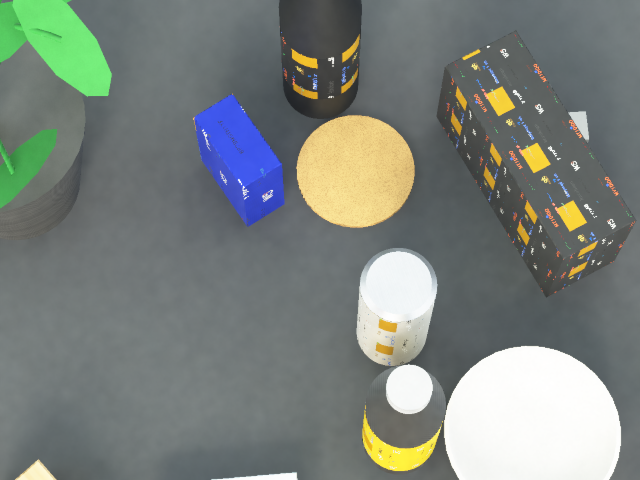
Comparing the coaster at (355, 171) and the bottle at (402, 419), the more distant object is the coaster.
The box at (240, 160) lies at roughly 1.23 m from the camera.
From where the picture was taken, the point at (33, 39) is about 0.99 m away.
